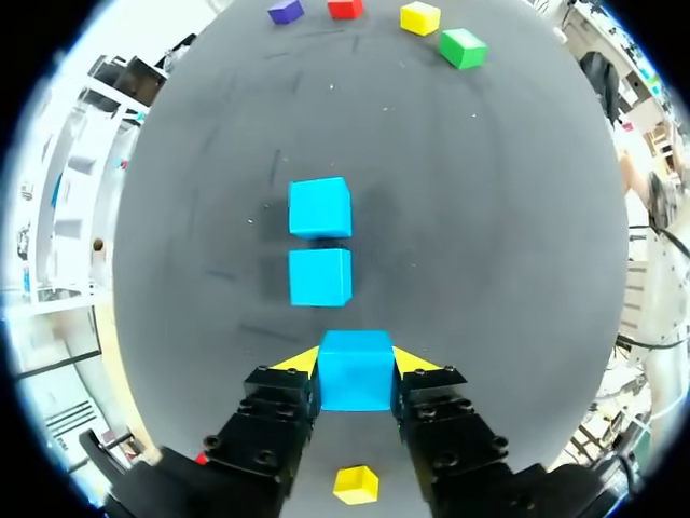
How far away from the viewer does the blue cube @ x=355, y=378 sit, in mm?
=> Its depth is about 86 millimetres.
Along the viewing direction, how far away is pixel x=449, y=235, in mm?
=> The camera is 139 millimetres from pixel x=449, y=235.
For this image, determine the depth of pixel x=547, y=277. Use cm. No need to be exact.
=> About 13 centimetres.
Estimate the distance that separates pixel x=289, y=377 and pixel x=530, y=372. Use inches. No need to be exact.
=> Estimated: 7 inches.
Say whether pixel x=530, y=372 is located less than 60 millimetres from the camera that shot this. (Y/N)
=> N
